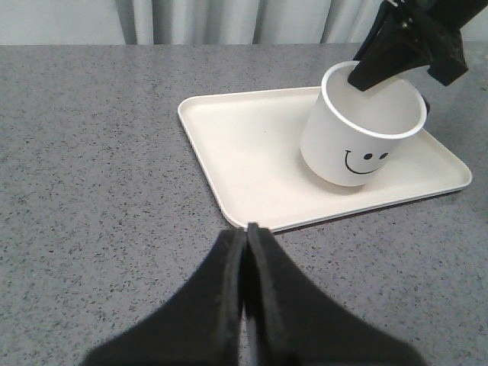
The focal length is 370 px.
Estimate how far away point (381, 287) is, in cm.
30.7
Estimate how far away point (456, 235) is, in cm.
36.5
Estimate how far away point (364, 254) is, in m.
0.33
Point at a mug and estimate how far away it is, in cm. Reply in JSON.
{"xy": [354, 129], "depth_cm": 31.2}
